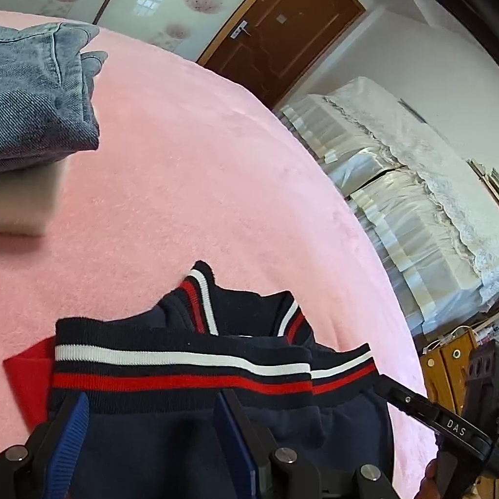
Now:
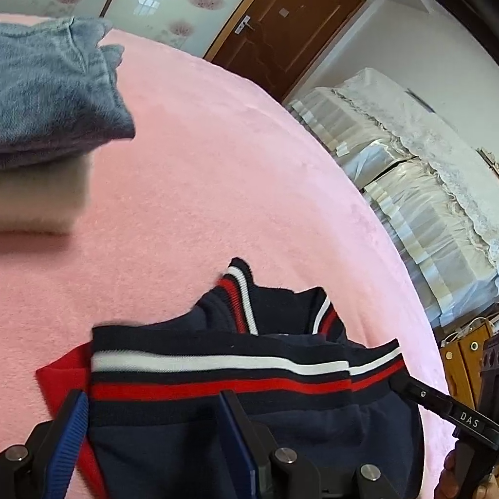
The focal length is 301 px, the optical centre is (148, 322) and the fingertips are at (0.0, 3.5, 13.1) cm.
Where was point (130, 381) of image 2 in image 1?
[90, 372]
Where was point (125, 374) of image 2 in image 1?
[86, 365]
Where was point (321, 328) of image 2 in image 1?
[287, 331]
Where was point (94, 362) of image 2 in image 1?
[57, 354]
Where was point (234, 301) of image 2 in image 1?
[193, 302]
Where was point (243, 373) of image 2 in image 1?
[197, 370]
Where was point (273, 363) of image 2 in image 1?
[229, 362]
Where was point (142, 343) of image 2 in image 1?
[105, 338]
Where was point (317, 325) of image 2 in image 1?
[283, 328]
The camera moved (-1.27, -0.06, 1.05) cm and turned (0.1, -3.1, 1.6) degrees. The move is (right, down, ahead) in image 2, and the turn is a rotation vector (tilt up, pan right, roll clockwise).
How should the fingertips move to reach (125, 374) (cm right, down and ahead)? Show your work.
In image 1: (86, 365)
Lens distortion: too large to triangulate
Depth ≈ 12.8 cm
Right of the camera = (x - centre x) · depth / focal length = (125 - 148) · 12.8 / 301 = -1.0 cm
Down from the camera = (y - centre y) · depth / focal length = (374 - 322) · 12.8 / 301 = 2.2 cm
Offset = (right, down, depth) - fingertips = (-1.0, 2.2, 12.8) - (0.0, 3.5, 13.1) = (-1.0, -1.3, -0.3) cm
Would the fingertips close on that exact spot? maybe
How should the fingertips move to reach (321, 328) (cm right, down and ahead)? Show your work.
In image 1: (287, 331)
Lens distortion: too large to triangulate
Depth ≈ 21.3 cm
Right of the camera ≈ 13.9 cm
Down from the camera ≈ 0.5 cm
Offset = (right, down, depth) - fingertips = (13.9, 0.5, 21.3) - (0.0, 3.5, 13.1) = (13.9, -3.0, 8.2) cm
Would the fingertips close on that exact spot? no
